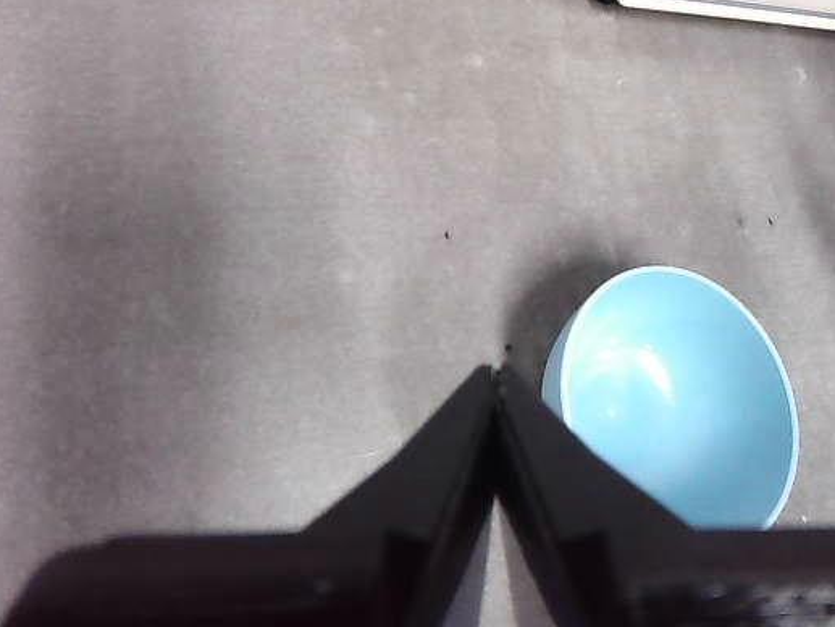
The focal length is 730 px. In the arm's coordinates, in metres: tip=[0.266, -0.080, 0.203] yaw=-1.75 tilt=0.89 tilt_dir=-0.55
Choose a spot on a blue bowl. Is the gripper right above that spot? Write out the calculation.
Blue bowl: at (666, 375)
Where the gripper would land: (298, 520)
Gap right in the image: about 0.168 m
Gap up in the image: about 0.069 m
Image right, in the arm's axes = (cos(yaw), sin(yaw)) = (cos(-1.75), sin(-1.75)) = (-0.178, -0.984)
Image up, in the arm's axes = (-sin(yaw), cos(yaw)) = (0.984, -0.178)
Move = gap right * image right + gap up * image up = 0.168 * (-0.178, -0.984) + 0.069 * (0.984, -0.178) = (0.038, -0.178) m
Target = tip + move = (0.266, -0.080) + (0.038, -0.178) = (0.304, -0.258) m
Distance to move = sqrt(0.038^2 + (-0.178)^2) = 0.182 m
Lined up (within 0.02 m)? 0.182 >= 0.02, so no
